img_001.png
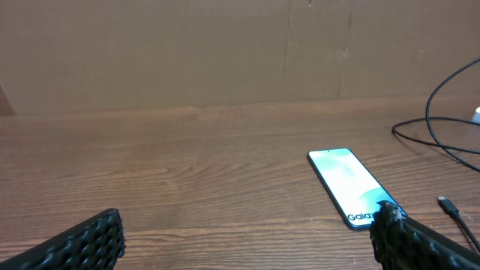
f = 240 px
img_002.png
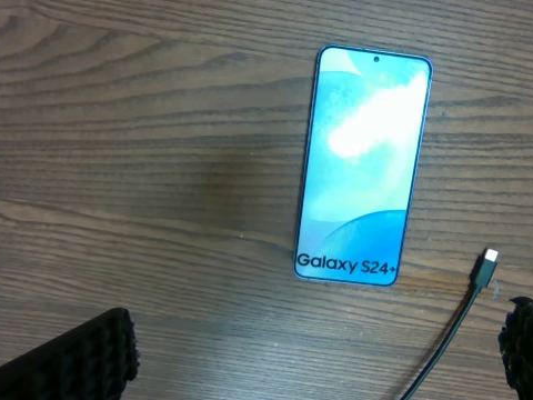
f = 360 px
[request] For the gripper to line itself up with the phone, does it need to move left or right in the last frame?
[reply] right
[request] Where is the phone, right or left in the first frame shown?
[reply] right
